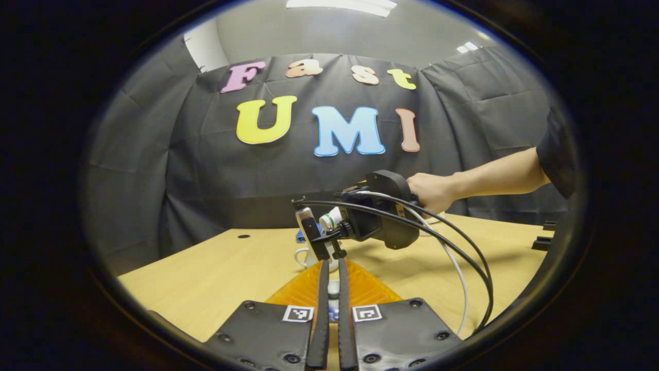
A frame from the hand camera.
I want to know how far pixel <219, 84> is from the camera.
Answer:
I'd estimate 75.0 cm.
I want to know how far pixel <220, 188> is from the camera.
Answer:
I'd estimate 74.1 cm.
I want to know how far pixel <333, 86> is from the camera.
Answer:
I'd estimate 82.9 cm.
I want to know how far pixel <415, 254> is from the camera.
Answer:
I'd estimate 38.2 cm.
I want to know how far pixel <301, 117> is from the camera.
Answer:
I'd estimate 80.0 cm.
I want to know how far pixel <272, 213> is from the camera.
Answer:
I'd estimate 78.8 cm.
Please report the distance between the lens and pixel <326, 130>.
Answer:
Around 80.7 cm.
